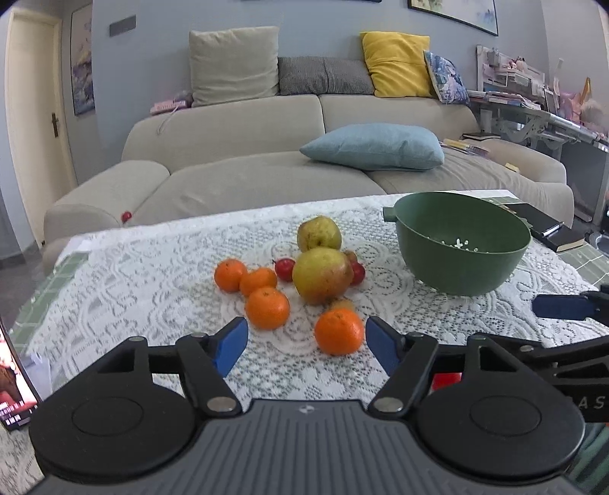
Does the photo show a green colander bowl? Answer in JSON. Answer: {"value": true}
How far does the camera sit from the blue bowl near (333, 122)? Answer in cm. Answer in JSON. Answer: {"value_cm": null}
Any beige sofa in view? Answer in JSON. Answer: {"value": true}
